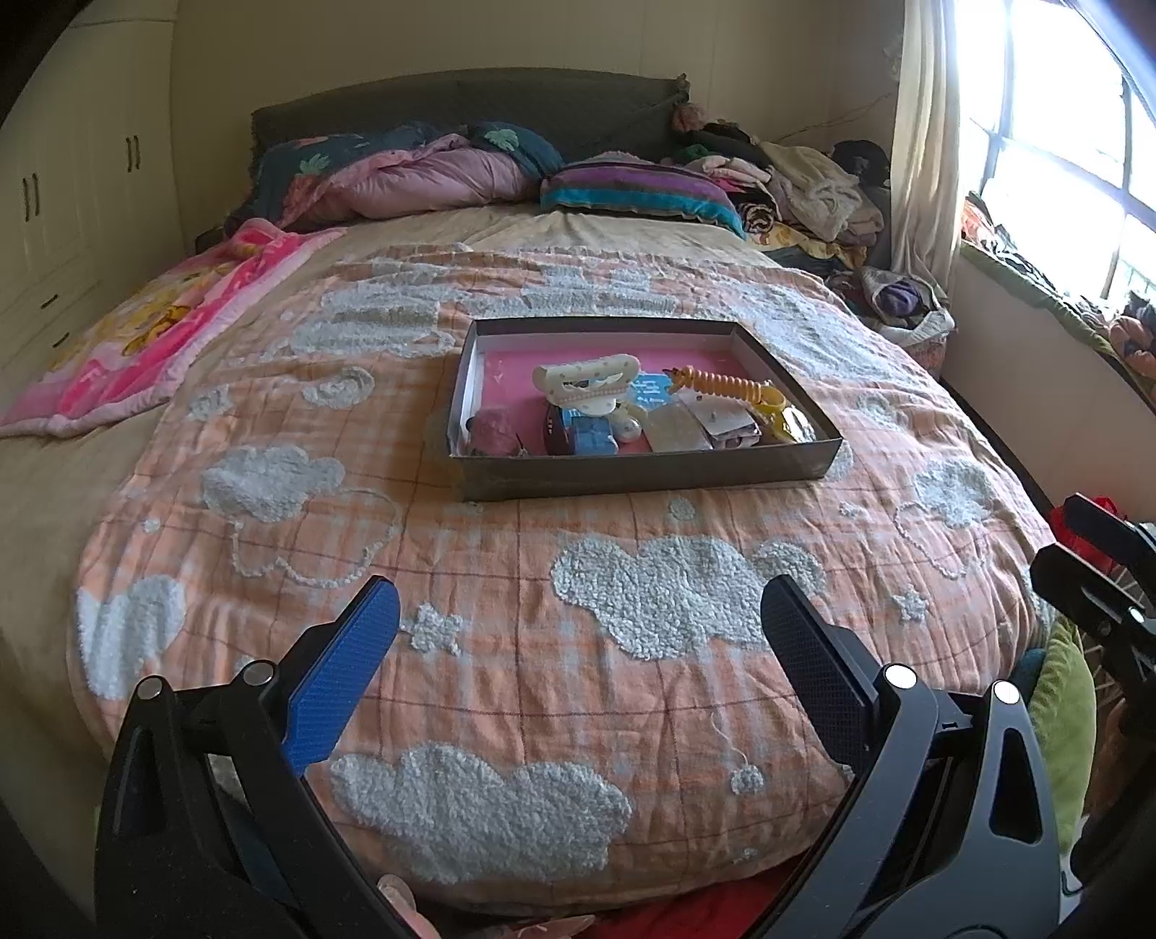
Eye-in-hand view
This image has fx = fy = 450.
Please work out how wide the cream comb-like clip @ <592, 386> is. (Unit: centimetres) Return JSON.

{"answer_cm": 3.9}

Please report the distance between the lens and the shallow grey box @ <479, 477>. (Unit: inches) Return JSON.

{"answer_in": 11.3}

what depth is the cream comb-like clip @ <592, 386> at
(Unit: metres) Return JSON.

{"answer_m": 0.317}

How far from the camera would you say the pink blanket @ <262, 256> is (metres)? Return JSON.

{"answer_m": 0.726}

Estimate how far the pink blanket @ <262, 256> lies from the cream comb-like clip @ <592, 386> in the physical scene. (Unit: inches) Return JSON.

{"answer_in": 35.8}

